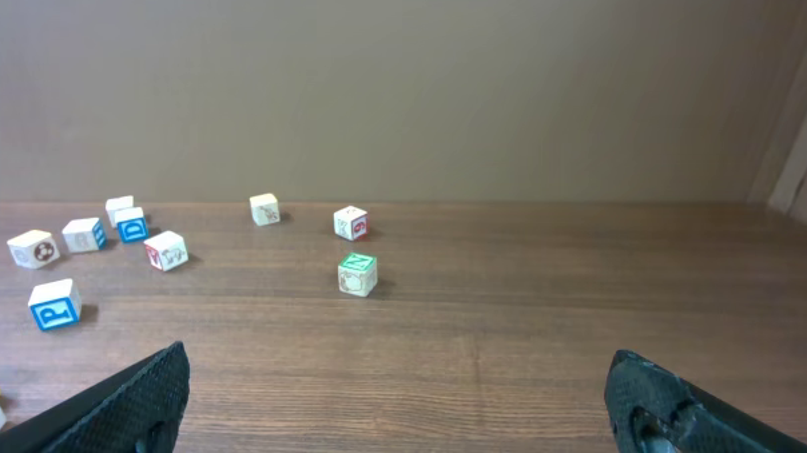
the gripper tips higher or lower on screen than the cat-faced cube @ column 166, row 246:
lower
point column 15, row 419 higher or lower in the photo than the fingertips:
lower
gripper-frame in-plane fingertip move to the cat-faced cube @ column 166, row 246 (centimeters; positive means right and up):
-25.0, -15.4
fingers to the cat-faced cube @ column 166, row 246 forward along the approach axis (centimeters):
32.9
